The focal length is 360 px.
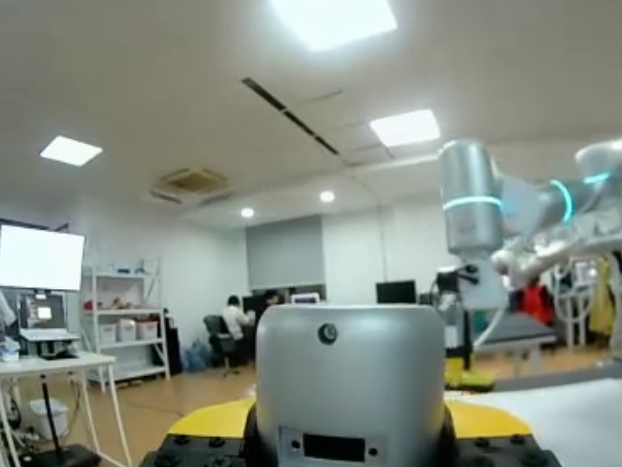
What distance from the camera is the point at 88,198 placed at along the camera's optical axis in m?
4.32

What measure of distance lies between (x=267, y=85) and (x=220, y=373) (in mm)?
3888

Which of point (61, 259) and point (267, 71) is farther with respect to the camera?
point (267, 71)

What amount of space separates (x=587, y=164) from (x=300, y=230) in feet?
16.91

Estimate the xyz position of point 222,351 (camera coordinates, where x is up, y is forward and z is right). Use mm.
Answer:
(-1683, 4915, -1323)

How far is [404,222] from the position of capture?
16.697ft

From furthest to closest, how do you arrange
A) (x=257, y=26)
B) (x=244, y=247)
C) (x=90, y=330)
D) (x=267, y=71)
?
(x=244, y=247) > (x=90, y=330) > (x=267, y=71) > (x=257, y=26)

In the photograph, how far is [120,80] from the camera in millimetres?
2282

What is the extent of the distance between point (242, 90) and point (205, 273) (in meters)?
3.69

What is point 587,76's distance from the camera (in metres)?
2.19

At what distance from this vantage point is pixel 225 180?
450.7 centimetres

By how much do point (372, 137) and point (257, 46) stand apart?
1.79m

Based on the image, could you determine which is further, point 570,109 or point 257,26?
point 570,109

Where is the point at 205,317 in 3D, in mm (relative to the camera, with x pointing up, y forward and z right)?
(-1300, 5410, -1696)

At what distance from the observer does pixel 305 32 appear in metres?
1.95

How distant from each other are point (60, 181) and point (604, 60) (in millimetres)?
6030

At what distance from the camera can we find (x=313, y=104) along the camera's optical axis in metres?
2.96

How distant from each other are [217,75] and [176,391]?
335.2 cm

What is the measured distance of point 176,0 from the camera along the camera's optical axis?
1.66 m

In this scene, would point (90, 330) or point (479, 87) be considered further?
point (90, 330)

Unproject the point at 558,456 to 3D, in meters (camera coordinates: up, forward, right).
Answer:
(-0.296, 0.320, 0.318)

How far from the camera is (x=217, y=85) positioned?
101.07 inches

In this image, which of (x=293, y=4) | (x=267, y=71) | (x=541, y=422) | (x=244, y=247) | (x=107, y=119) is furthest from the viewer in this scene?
(x=244, y=247)
